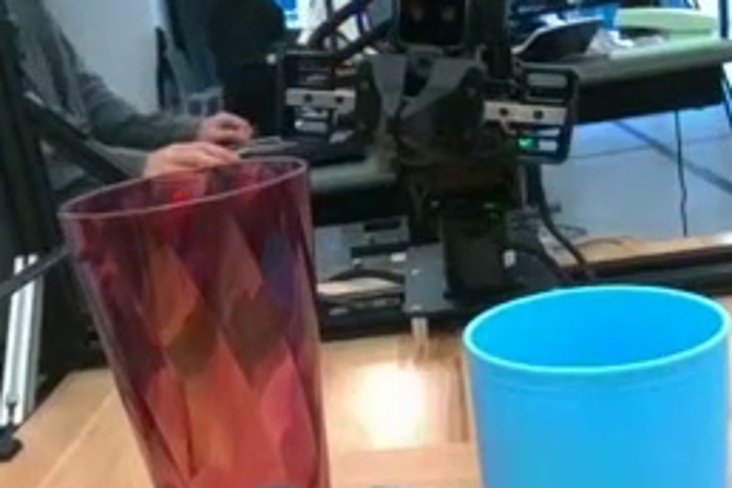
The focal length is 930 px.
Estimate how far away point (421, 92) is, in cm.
55.6
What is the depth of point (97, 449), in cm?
64.6
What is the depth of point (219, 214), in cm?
28.9
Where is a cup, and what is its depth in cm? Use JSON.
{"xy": [591, 469], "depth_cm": 29.3}
